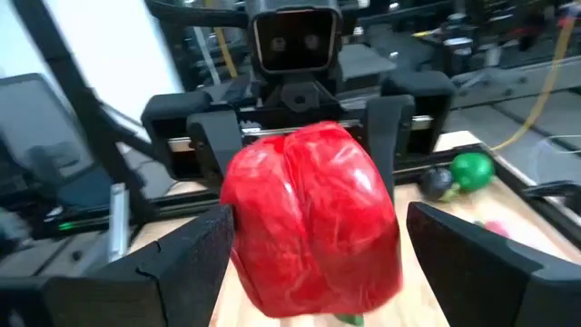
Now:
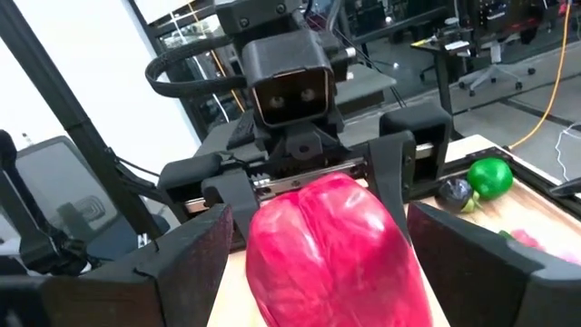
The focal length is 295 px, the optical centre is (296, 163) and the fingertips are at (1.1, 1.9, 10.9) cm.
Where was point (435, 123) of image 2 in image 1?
[439, 92]
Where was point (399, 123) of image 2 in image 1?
[402, 86]
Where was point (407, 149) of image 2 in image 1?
[405, 114]
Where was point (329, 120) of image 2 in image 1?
[329, 75]
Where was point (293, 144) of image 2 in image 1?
[289, 93]
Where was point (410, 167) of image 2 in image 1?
[405, 136]
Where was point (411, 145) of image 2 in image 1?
[410, 112]
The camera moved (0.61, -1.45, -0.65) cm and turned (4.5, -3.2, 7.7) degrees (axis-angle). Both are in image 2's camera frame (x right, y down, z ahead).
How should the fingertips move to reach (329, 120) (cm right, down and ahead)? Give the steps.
Match in image 1: (329, 75)
Lens distortion: small
Without the rotation = (329, 75) rotated by (-4.5, 3.2, -7.7) degrees = (334, 95)
Shift in y = 95 − 120 = -25 px
Pixels from centre = 95 − 163 = -68 px
Depth = (focal length × move down − pixels from centre × move ahead) / shift = (295 × (-1.45) − (-68) × (-0.65)) / (-25) = (-427.75 − 44.2) / (-25) = -471.95 / (-25) = 18.9 cm
Right of the camera = (x − centre x) × depth / focal length = (329 − 296) × 18.9 / 295 = 2.1 cm
Down from the camera = (y − centre y) × depth / focal length = (120 − 163) × 18.9 / 295 = -2.8 cm
From the fingertips = (right, down, depth) − fingertips = (2.1, -2.8, 18.9) − (1.1, 1.9, 10.9) = (1.0, -4.7, 8.0) cm
Between the fingers? no
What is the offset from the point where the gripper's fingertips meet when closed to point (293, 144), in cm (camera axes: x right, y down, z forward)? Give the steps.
Match in image 1: (289, 93)
Lens distortion: small
Without the rotation = (289, 93) rotated by (-4.5, 3.2, -7.7) degrees = (298, 117)
Shift in y = 117 − 144 = -27 px
Pixels from centre = 117 − 163 = -46 px
Depth = (focal length × move down − pixels from centre × move ahead) / shift = (295 × (-1.45) − (-46) × (-0.65)) / (-27) = (-427.75 − 29.9) / (-27) = -457.65 / (-27) = 16.9 cm
Right of the camera = (x − centre x) × depth / focal length = (293 − 296) × 16.9 / 295 = -0.2 cm
Down from the camera = (y − centre y) × depth / focal length = (144 − 163) × 16.9 / 295 = -1.1 cm
From the fingertips = (right, down, depth) − fingertips = (-0.2, -1.1, 16.9) − (1.1, 1.9, 10.9) = (-1.3, -3.0, 6.0) cm
Between the fingers? no
